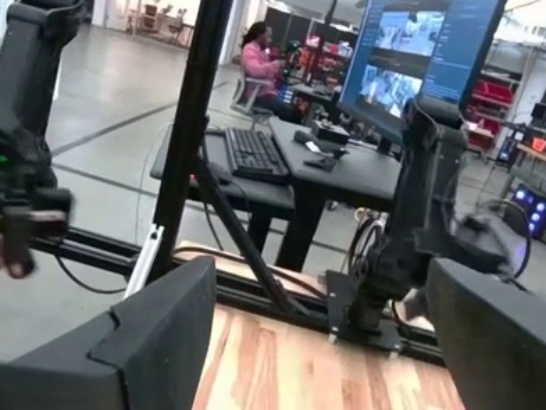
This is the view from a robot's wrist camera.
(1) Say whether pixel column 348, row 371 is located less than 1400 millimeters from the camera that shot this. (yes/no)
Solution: Yes
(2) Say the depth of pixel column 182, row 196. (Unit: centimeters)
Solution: 70.9 centimeters
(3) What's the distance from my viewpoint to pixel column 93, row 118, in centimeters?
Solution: 419.1 centimeters
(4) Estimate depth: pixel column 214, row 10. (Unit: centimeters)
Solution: 60.8 centimeters
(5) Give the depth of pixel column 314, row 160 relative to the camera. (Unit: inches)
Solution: 48.9 inches
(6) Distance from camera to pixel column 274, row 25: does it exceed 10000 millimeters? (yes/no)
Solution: No
